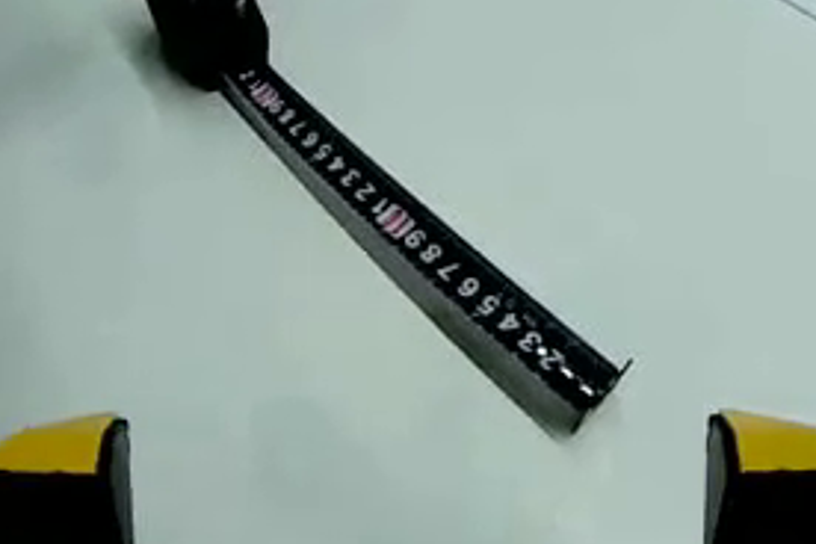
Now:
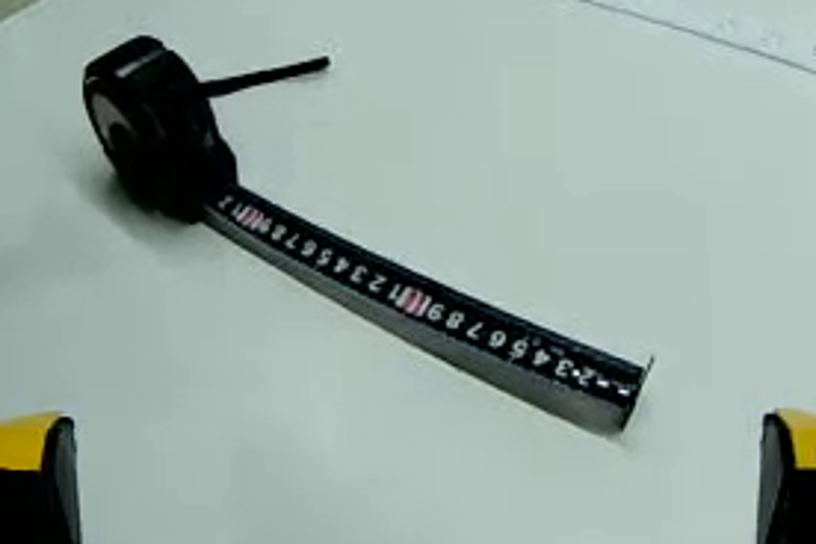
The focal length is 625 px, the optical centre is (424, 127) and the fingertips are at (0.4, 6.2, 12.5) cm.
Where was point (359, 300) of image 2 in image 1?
[341, 206]
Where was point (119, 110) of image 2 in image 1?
out of view
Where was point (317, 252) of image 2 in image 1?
[317, 146]
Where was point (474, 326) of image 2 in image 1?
[449, 266]
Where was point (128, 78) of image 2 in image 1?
out of view
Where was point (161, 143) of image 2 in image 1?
[191, 4]
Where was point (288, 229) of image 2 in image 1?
[296, 115]
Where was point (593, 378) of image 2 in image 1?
[559, 364]
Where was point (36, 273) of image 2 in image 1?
[54, 114]
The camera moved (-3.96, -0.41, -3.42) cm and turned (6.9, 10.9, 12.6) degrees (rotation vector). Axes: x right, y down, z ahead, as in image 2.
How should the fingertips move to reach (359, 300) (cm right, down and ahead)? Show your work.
Match in image 1: (341, 206)
Lens distortion: small
Corrected for the turn = (341, 206) rotated by (-6.9, -10.9, -12.6) degrees = (242, 320)
Disparity in x = 242 - 359 = -117 px
Pixels from centre = 242 - 424 = -182 px
Depth = (focal length * move right - pixels from centre * move ahead) / disparity = (625 * (-3.96) - (-182) * (-3.42)) / (-117) = (-2475 - 622.44) / (-117) = -3097.44 / (-117) = 26.5 cm
Right of the camera: about -2.9 cm
Down from the camera: about 7.6 cm
Offset = (right, down, depth) - fingertips = (-2.9, 7.6, 26.5) - (0.4, 6.2, 12.5) = (-3.3, 1.4, 14.0) cm
Between the fingers? no
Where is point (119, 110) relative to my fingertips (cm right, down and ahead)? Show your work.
Match in image 1: out of view, so can't triangulate
Depth: about 29.5 cm
Right of the camera: about -15.7 cm
Down from the camera: about -0.9 cm
Offset = (right, down, depth) - fingertips = (-15.7, -0.9, 29.5) - (0.4, 6.2, 12.5) = (-16.1, -7.1, 17.0) cm
Between the fingers? no
